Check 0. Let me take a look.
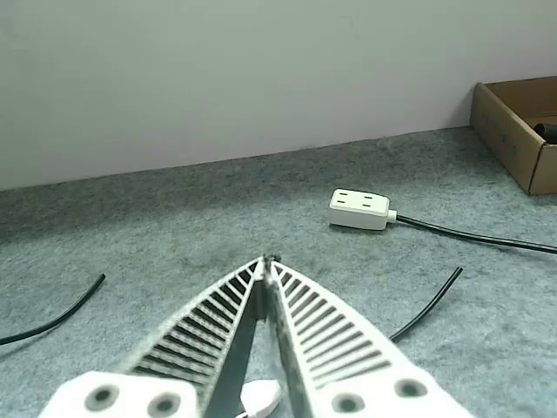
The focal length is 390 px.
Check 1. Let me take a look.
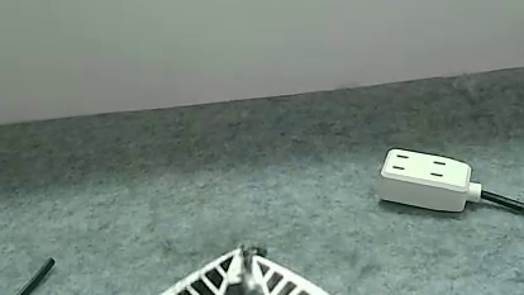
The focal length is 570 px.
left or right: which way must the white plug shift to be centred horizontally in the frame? left
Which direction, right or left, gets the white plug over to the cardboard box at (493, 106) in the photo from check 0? right
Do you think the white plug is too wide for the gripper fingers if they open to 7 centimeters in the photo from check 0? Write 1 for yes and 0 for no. 0
